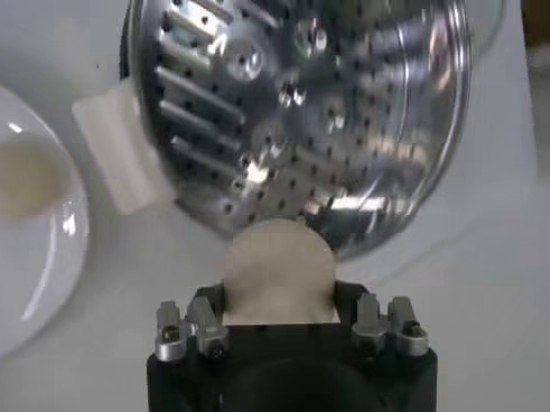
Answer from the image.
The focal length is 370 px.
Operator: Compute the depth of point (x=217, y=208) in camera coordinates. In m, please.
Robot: About 0.327 m.
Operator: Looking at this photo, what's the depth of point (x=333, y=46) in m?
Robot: I'd say 0.360 m.
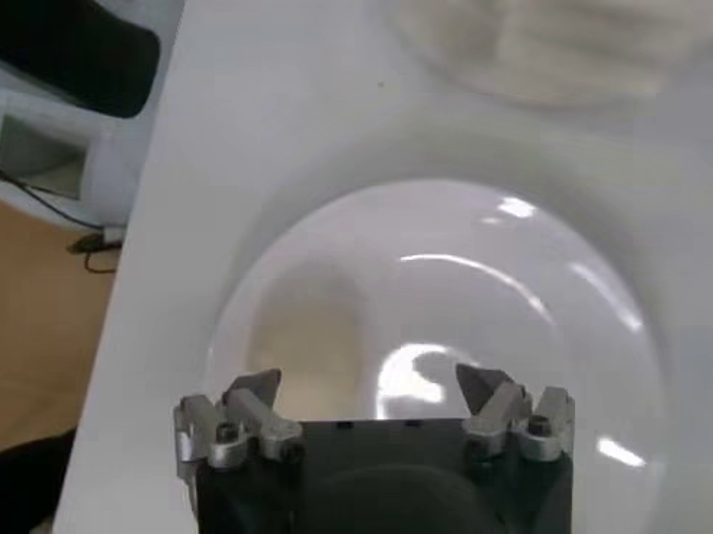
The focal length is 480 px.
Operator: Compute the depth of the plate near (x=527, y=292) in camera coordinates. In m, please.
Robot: About 0.345 m.
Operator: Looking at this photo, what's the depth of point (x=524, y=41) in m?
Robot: I'd say 0.351 m.
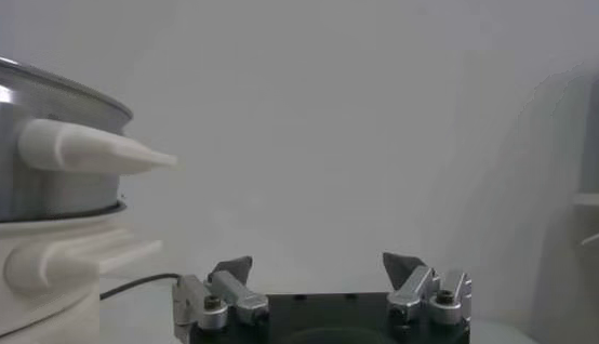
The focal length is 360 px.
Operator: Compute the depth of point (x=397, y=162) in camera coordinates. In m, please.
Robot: About 0.563 m.
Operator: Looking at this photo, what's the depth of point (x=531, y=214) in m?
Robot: I'd say 0.563 m.
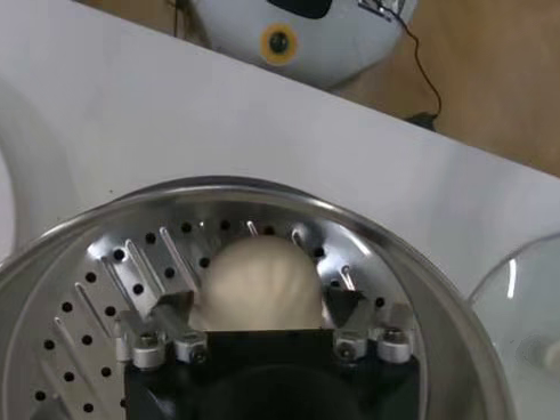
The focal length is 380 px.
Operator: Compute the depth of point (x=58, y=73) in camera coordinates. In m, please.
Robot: About 0.341 m.
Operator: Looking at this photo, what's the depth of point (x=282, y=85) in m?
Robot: I'd say 0.374 m.
